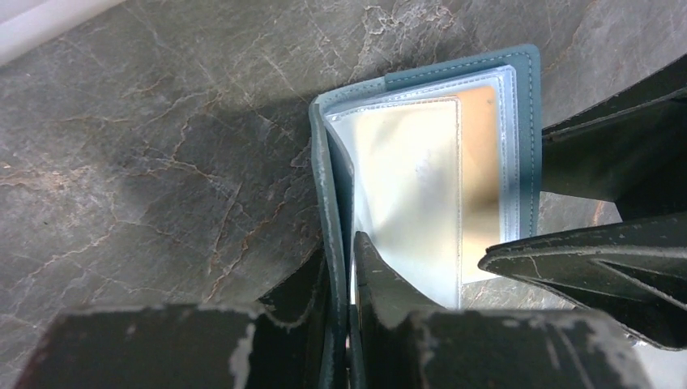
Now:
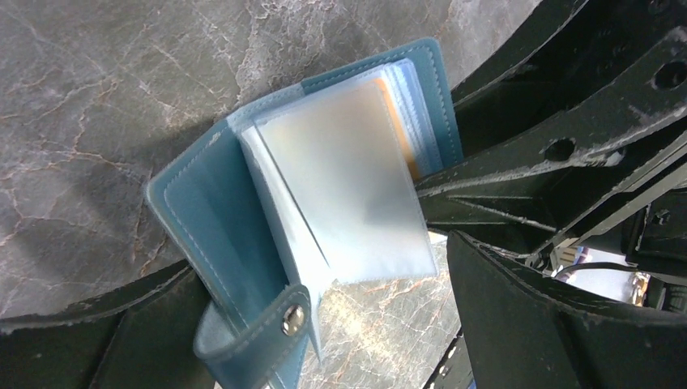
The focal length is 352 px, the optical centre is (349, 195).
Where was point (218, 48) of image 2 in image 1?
[327, 63]
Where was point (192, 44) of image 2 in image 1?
[302, 57]
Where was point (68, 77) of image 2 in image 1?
[179, 84]
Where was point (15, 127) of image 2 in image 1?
[124, 131]
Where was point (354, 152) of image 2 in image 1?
moved
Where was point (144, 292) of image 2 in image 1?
on the gripper
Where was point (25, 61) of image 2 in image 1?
[143, 65]
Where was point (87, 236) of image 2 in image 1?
[170, 245]
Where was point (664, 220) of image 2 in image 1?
out of view
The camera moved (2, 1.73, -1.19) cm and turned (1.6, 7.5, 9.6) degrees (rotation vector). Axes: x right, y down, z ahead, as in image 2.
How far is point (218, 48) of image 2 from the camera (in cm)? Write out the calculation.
In image 1: (327, 63)
Lens distortion: small
With the camera's turn undone = (327, 63) rotated by (-1.6, -7.5, -9.6) degrees = (259, 81)
Parallax in x = 259 - 218 = 41 px
Pixels from centre = 259 - 349 = -90 px
Depth = (focal length * move right - pixels from centre * move ahead) / parallax = (352 * 2 - (-90) * (-1.19)) / 41 = (704 - 107.1) / 41 = 596.9 / 41 = 14.6 cm
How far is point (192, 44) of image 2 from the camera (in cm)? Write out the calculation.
In image 1: (302, 57)
Lens distortion: small
With the camera's turn undone = (302, 57) rotated by (-1.6, -7.5, -9.6) degrees = (233, 78)
Parallax in x = 233 - 192 = 41 px
Pixels from centre = 233 - 349 = -116 px
Depth = (focal length * move right - pixels from centre * move ahead) / parallax = (352 * 2 - (-116) * (-1.19)) / 41 = (704 - 138.04) / 41 = 565.96 / 41 = 13.8 cm
